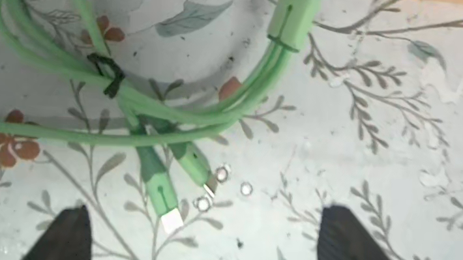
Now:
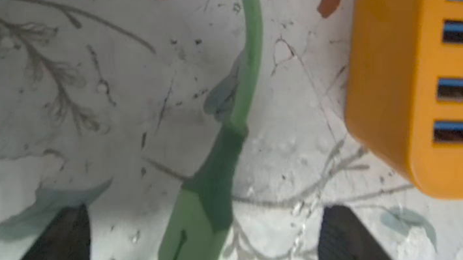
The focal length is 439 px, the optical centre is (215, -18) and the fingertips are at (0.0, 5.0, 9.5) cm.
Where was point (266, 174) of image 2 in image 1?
[332, 7]
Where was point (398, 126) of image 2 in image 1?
out of view
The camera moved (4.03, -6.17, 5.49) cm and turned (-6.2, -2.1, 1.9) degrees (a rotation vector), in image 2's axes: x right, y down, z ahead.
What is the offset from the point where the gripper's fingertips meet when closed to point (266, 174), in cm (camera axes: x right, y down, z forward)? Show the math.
Match in image 1: (332, 7)
Lens distortion: small
Without the rotation = (332, 7) rotated by (6.2, 2.1, -1.9) degrees = (349, -45)
Disparity in y = -45 - 174 = -219 px
Pixels from centre = -45 - (-18) = -27 px
Depth = (focal length · move down - pixels from centre · move ahead) / disparity = (439 · (-6.17) - (-27) · 5.49) / (-219) = (-2708.63 - (-148.23)) / (-219) = -2560.4 / (-219) = 11.7 cm
Right of the camera ≈ 1.4 cm
Down from the camera ≈ 4.8 cm
From the fingertips = (right, down, depth) - fingertips = (1.4, 4.8, 11.7) - (0.0, 5.0, 9.5) = (1.4, -0.2, 2.2) cm
Would the fingertips close on that exact spot? no
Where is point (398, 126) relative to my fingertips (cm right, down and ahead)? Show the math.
Match in image 1: out of view, so can't triangulate
Depth by eye ≈ 9.9 cm
Right of the camera ≈ 4.2 cm
Down from the camera ≈ 3.1 cm
From the fingertips = (right, down, depth) - fingertips = (4.2, 3.1, 9.9) - (0.0, 5.0, 9.5) = (4.2, -1.9, 0.4) cm
Would the fingertips close on that exact spot? maybe
